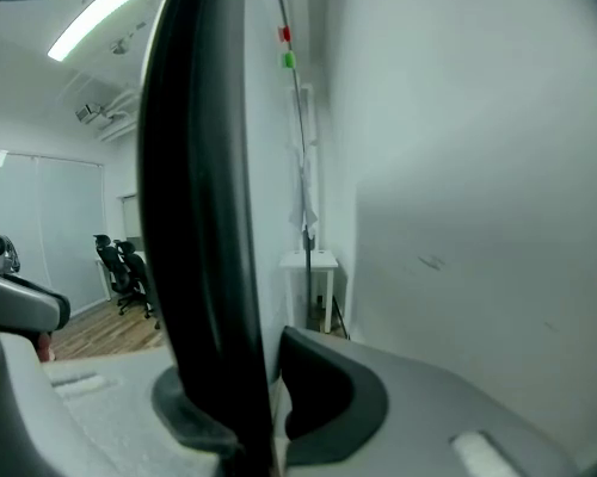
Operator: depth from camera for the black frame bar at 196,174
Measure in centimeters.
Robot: 4.2 centimeters
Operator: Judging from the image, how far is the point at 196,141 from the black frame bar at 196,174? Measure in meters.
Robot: 0.009 meters
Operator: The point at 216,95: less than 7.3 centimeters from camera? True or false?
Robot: True
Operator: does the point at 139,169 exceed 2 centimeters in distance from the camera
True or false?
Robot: True
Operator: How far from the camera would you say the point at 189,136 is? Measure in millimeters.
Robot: 39 millimeters
